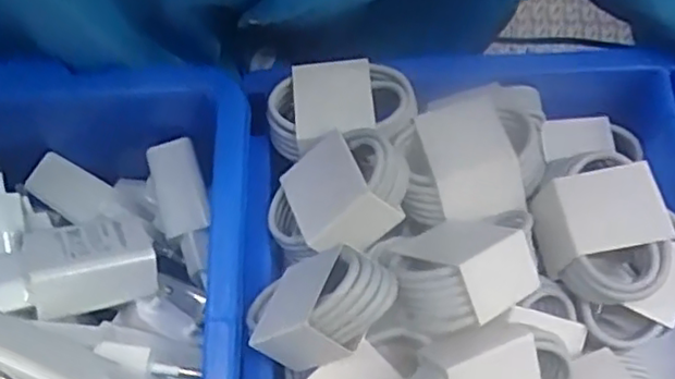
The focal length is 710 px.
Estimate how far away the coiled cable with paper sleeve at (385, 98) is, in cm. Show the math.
Opposite edges: (269, 124), (414, 89)
Physical span ~ 6.7 cm
Apparent span = sqrt((414 - 269)**2 + (124 - 89)**2) = 149 px
Distance = focal length * physical span / apparent span = 710 * 6.7 / 149 = 31.9 cm
